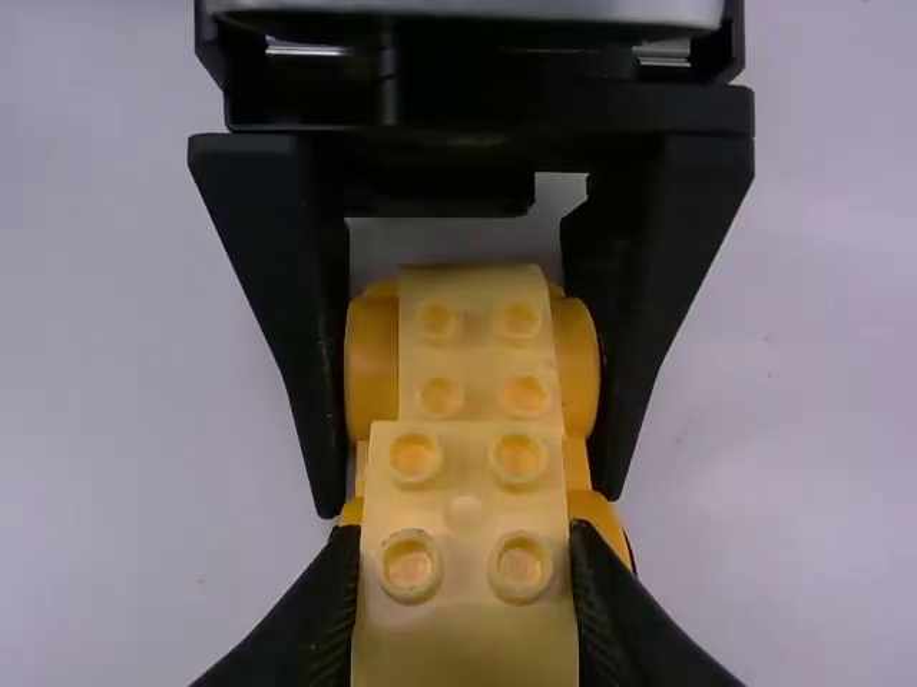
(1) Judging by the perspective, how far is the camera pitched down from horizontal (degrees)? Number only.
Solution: 64
